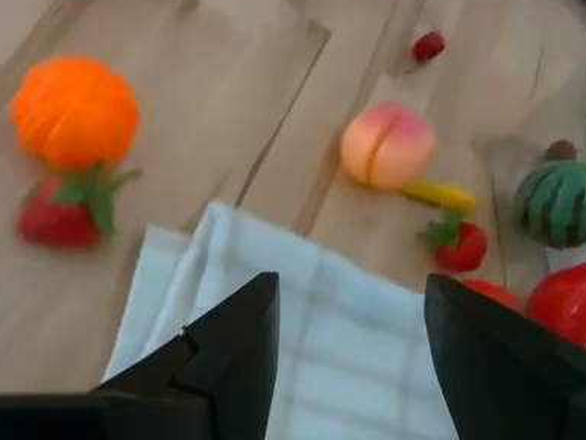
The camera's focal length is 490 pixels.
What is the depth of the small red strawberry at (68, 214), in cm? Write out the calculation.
Physical span ≈ 3.8 cm
Edge pixels: (53, 246), (92, 167)
Span in the image = √((92 - 53)² + (246 - 167)²) = 88 px
Distance = focal length · physical span / span in the image = 490 · 3.8 / 88 = 21.2 cm
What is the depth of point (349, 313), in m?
0.24
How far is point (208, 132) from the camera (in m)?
0.27
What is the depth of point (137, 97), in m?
0.26
